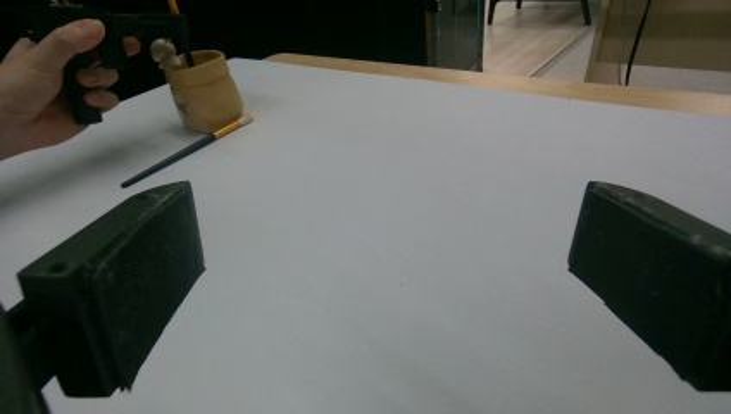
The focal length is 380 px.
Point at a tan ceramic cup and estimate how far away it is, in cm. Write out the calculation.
Position in the image: (206, 97)
Edges: (194, 67), (219, 129)
Span in the image = √((219 - 194)² + (129 - 67)²) = 67 px
Real span ≈ 7.1 cm
Distance from the camera = focal length · real span / span in the image = 380 · 7.1 / 67 = 40.3 cm
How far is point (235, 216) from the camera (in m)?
0.299
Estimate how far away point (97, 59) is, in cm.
36.9
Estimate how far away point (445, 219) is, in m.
0.258
